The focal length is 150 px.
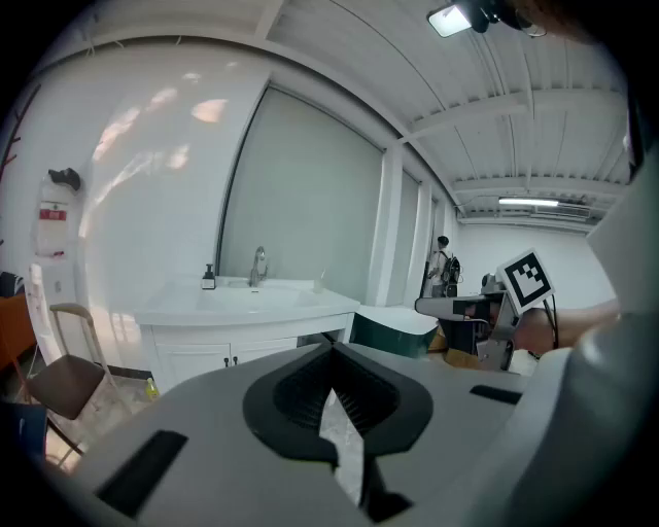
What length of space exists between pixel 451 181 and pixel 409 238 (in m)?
1.640

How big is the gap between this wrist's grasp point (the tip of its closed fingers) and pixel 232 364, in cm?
65.8

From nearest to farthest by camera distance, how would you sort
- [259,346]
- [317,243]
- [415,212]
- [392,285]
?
[259,346] → [317,243] → [392,285] → [415,212]

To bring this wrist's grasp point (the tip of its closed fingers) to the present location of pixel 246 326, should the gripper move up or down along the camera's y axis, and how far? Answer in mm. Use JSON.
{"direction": "down", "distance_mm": 187}

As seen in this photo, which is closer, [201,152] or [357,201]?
[201,152]

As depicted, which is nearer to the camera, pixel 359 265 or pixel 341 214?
pixel 341 214

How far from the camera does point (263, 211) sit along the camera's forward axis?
3.537 feet

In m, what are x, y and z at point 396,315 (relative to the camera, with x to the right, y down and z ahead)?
(0.607, 0.474, 1.301)

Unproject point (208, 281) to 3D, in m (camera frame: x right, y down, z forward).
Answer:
(-0.649, 0.099, 0.707)

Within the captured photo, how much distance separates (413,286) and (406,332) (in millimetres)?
1480

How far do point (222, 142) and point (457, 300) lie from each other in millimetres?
1298

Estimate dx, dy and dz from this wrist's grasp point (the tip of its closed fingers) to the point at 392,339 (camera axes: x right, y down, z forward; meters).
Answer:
(0.432, 0.478, 0.868)

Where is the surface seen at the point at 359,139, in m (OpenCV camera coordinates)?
(0.355, -1.463, 1.532)

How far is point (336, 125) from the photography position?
1.342 meters

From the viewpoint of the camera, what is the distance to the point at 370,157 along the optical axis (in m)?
1.642

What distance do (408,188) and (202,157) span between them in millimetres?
2480

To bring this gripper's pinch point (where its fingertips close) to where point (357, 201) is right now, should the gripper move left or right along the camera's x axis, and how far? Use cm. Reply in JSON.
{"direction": "right", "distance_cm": 29.1}

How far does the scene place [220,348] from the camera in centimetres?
47.0

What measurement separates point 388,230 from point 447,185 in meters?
1.923

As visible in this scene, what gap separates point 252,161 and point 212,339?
3.903 feet

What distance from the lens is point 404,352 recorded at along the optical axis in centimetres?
95.0

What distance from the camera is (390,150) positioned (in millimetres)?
1669

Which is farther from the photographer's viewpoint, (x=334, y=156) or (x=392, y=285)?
(x=392, y=285)

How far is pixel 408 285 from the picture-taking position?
7.325ft

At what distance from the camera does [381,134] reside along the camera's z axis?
1.505 m

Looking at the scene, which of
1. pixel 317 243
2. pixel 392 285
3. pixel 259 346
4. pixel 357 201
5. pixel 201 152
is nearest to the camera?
pixel 259 346

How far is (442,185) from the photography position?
241.8 cm
